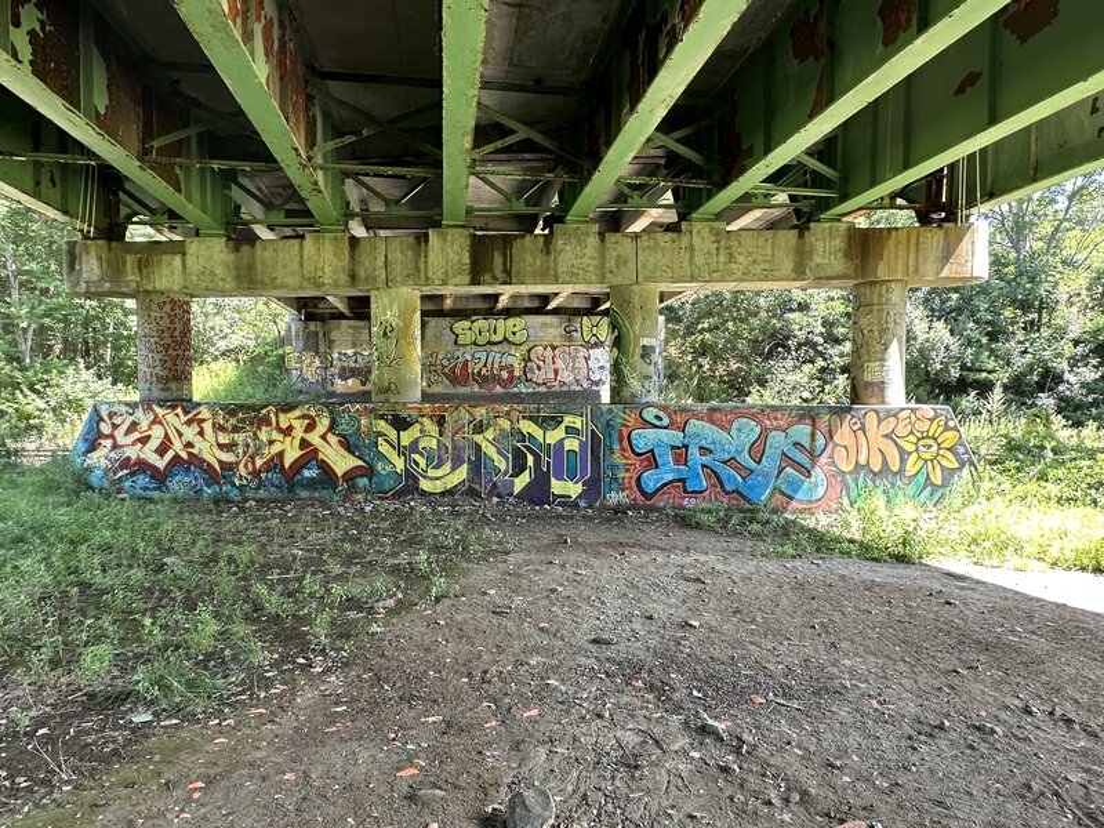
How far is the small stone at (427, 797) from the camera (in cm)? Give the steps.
Edge pixels: (408, 796), (446, 796)
Real span ≈ 17.2 cm
Span in pixels = 446 - 408 = 38 px
Focal length ≈ 620 px
Depth = focal length * real span / span in pixels = 620 * 17.2 / 38 = 280.6 cm
